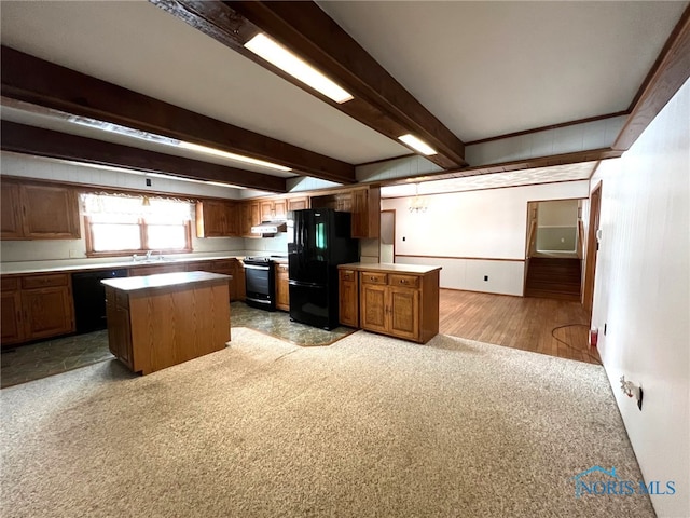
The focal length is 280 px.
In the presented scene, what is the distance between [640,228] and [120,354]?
4.58 meters

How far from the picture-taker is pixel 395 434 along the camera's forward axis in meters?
1.93

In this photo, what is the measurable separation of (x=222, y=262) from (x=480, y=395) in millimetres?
4992

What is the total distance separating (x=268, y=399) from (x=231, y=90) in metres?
2.40

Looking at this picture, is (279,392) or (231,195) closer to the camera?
(279,392)

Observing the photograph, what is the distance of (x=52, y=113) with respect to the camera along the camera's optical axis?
6.25 ft

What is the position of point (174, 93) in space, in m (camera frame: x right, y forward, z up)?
(-1.26, 2.07, 1.22)

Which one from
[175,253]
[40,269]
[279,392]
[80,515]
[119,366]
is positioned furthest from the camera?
[175,253]

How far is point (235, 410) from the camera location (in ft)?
7.17

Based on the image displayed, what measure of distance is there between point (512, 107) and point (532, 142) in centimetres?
75

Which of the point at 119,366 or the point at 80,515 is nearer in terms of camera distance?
the point at 80,515

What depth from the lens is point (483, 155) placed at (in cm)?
314

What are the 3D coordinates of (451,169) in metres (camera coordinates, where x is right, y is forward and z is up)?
(1.26, 3.35, 1.06)

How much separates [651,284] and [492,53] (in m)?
1.64

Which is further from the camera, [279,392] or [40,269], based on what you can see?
[40,269]

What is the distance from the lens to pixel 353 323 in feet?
13.4

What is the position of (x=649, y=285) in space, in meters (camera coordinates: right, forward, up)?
(1.84, 1.70, -0.16)

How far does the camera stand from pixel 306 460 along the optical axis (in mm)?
1714

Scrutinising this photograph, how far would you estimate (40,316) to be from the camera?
363cm

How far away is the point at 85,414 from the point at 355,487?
2.12m

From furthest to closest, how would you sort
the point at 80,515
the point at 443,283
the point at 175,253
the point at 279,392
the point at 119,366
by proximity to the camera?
1. the point at 443,283
2. the point at 175,253
3. the point at 119,366
4. the point at 279,392
5. the point at 80,515

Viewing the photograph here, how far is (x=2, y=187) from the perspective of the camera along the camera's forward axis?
11.6 ft

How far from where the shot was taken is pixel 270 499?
4.83 ft
